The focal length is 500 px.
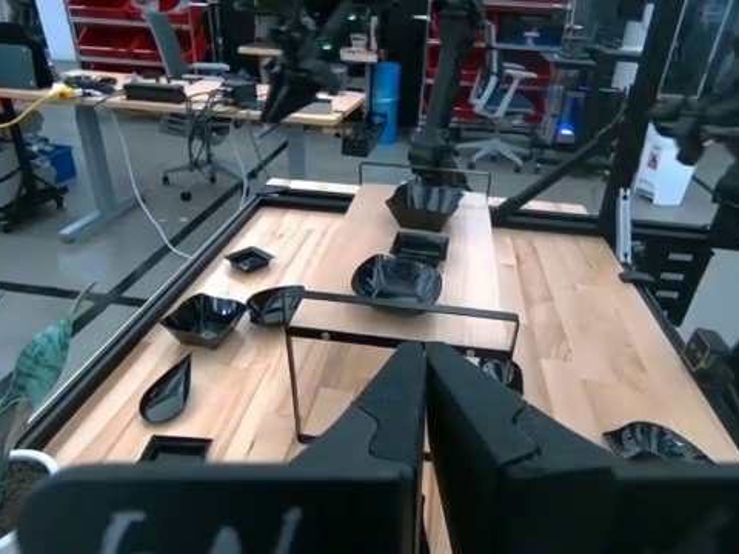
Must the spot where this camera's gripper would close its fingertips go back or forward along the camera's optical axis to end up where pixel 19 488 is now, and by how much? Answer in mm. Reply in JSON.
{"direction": "forward", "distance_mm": 265}

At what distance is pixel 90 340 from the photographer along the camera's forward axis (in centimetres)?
197.0

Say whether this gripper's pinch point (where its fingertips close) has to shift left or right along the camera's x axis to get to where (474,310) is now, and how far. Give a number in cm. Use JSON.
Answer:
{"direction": "right", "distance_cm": 7.9}

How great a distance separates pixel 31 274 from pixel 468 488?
2828 millimetres

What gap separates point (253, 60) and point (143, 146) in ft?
4.086

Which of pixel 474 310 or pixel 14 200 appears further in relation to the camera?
pixel 14 200

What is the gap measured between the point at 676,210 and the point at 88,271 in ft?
12.160

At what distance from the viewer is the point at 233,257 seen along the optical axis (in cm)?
84.9

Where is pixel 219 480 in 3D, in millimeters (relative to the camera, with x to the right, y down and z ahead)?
(-10, 14, 34)

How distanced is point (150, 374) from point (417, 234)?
1.173 ft

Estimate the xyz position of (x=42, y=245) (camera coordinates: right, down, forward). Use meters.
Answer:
(-1.715, -0.165, 2.636)

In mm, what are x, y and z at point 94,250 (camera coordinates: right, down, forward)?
(-1430, -140, 2616)

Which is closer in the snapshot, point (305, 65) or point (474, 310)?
point (474, 310)

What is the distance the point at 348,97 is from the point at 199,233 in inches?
44.71

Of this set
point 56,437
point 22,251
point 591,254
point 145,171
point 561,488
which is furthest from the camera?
point 145,171

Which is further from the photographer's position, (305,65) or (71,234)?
(71,234)

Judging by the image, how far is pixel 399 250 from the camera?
55.8 cm

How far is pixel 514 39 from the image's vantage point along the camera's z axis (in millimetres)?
3745

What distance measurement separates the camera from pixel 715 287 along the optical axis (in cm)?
255.0

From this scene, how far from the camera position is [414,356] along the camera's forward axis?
0.096 m

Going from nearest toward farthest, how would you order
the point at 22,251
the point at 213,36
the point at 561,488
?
the point at 561,488, the point at 22,251, the point at 213,36

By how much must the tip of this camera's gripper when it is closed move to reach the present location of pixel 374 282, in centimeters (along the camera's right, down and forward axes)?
(-0.8, -1.5, 36.1)

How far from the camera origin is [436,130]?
879 millimetres

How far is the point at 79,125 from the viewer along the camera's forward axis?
2634 mm

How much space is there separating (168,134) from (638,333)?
421.8 centimetres

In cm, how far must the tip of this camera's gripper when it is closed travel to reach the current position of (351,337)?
33.7

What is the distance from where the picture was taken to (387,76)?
431.2 centimetres
